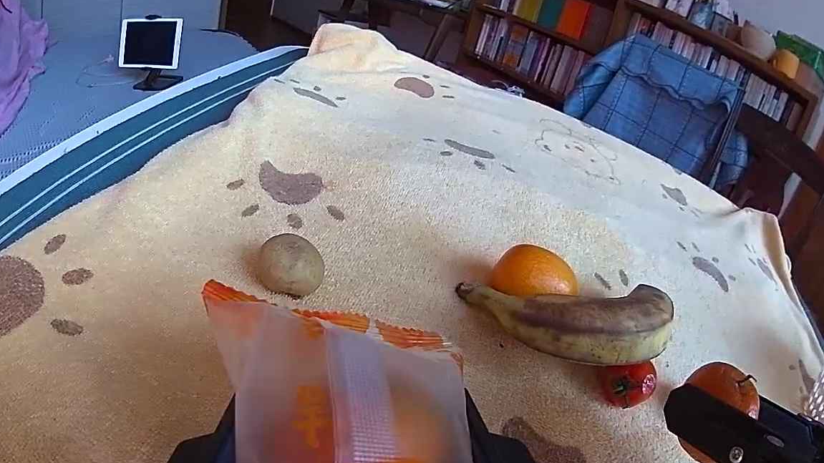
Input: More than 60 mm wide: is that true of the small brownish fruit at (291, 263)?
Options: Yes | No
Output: No
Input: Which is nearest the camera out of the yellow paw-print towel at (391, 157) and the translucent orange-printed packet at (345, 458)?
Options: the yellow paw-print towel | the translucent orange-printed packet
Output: the translucent orange-printed packet
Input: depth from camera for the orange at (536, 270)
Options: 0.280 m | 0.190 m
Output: 0.190 m
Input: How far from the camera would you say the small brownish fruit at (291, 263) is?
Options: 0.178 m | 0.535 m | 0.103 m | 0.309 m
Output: 0.178 m
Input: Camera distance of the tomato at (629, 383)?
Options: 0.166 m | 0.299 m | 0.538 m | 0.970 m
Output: 0.166 m
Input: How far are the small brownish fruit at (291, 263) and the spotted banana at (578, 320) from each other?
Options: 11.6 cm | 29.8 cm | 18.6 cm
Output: 11.6 cm
